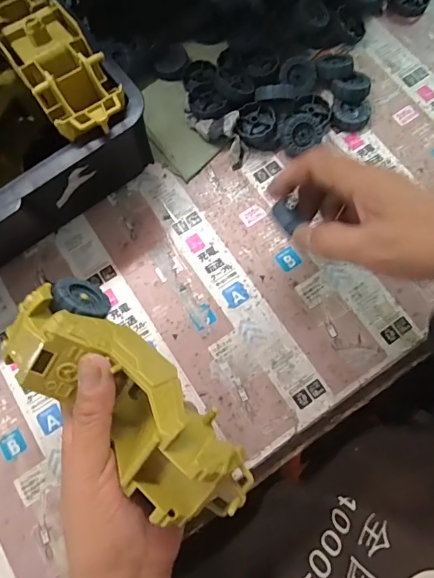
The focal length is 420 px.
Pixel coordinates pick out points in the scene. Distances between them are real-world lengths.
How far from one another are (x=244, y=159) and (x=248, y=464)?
0.280m

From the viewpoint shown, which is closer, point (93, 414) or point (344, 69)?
point (93, 414)

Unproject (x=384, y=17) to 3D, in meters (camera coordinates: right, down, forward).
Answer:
(0.183, -0.297, 0.452)

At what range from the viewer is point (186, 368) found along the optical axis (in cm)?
37.3

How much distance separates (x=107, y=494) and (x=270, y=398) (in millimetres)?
167

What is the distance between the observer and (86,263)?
39.8 cm

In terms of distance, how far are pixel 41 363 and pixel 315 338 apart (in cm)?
22.7

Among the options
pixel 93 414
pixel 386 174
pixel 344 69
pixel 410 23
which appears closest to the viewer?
pixel 93 414

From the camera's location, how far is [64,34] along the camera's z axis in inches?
12.54

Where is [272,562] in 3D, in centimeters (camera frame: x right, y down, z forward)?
(4.1, 20.5, 32.8)

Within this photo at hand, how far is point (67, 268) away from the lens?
0.399 meters

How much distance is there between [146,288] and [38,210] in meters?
0.113

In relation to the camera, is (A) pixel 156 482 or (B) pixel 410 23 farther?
(B) pixel 410 23

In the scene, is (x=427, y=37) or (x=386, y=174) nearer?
(x=386, y=174)

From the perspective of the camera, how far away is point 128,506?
0.241 metres

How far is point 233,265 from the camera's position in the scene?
395 millimetres

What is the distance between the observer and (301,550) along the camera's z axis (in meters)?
0.319

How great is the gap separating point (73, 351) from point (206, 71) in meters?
0.328

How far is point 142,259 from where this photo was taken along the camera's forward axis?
1.310 feet

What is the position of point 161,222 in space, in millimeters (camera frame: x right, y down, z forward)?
(-54, -65, 407)

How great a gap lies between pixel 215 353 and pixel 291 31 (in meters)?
0.344

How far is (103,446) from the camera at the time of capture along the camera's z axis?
242mm

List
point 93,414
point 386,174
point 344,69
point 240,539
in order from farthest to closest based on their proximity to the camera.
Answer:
point 344,69, point 240,539, point 386,174, point 93,414
